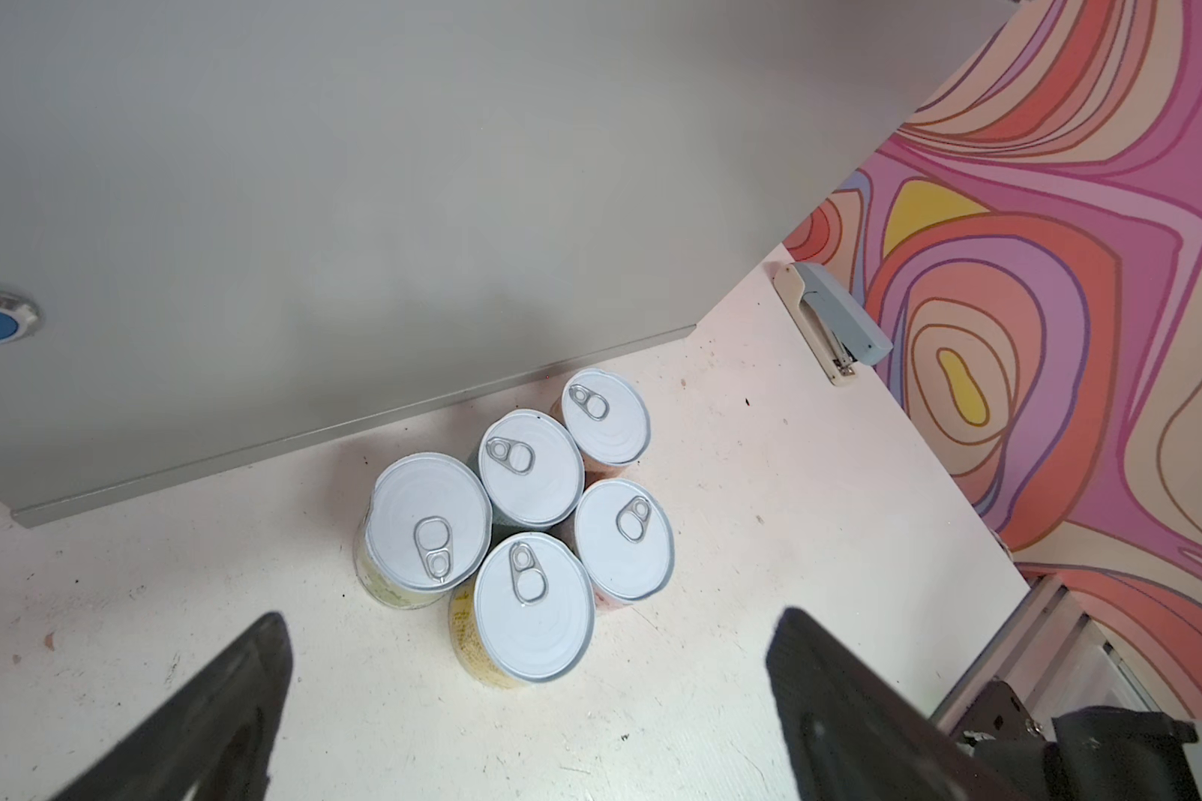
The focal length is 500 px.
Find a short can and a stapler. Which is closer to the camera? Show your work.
Short can: at (422, 541), depth: about 28.5 cm
Stapler: at (842, 334), depth: about 58.9 cm
Compare the depths: 28.5 < 58.9
Answer: short can
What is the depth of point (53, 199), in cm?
14.1
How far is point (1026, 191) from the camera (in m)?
0.542
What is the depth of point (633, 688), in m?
0.348
